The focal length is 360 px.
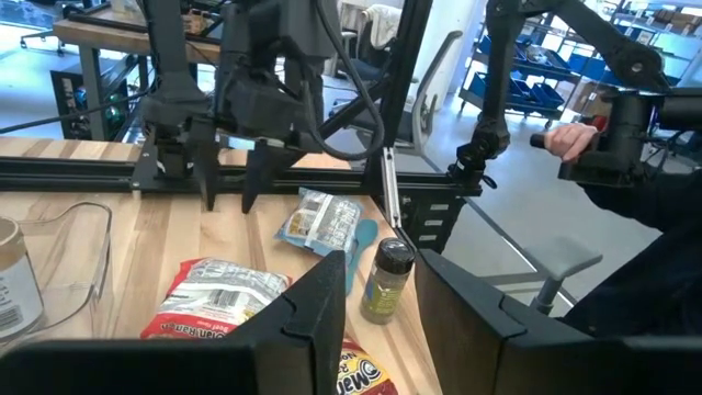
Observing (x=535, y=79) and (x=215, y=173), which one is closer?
(x=215, y=173)

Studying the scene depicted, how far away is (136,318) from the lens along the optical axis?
382 mm

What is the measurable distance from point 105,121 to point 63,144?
58.18 inches

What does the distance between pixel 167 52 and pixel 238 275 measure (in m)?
0.339

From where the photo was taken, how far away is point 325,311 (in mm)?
68

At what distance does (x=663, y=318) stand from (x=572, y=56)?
557.9 cm

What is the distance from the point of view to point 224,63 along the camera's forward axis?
1.116ft

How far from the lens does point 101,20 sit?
159.3 centimetres

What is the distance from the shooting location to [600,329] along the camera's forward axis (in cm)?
68.7

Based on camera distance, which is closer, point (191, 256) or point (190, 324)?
point (190, 324)

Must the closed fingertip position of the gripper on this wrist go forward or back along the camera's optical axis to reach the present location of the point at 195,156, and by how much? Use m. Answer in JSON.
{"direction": "forward", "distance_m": 0.235}

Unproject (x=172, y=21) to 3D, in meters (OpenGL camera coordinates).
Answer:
(-0.252, 0.251, -0.491)

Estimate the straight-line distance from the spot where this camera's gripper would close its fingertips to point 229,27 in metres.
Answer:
0.324

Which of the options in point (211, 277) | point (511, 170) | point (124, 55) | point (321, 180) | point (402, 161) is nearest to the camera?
point (211, 277)

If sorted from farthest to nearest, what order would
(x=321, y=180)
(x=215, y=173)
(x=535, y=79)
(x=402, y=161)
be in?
(x=535, y=79) → (x=402, y=161) → (x=321, y=180) → (x=215, y=173)

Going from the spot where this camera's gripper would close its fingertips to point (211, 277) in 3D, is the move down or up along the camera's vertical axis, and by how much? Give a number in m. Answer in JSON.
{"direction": "down", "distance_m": 0.067}

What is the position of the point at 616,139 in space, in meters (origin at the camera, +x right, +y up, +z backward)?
(0.385, 0.089, -0.513)

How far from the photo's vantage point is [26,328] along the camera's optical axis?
0.333m

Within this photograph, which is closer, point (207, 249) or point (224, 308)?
point (224, 308)

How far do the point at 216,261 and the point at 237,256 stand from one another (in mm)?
68

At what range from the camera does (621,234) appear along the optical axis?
2668 mm

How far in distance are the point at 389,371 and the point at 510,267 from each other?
1850 mm

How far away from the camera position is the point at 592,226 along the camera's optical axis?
2.680 m

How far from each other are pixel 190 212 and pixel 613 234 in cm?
304.9

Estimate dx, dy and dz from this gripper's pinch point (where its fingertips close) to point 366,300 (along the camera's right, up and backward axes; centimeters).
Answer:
(0.7, -10.4, -33.2)

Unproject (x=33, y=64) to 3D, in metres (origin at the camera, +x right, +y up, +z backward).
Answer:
(-2.988, 1.278, -3.285)

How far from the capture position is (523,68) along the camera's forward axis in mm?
4762
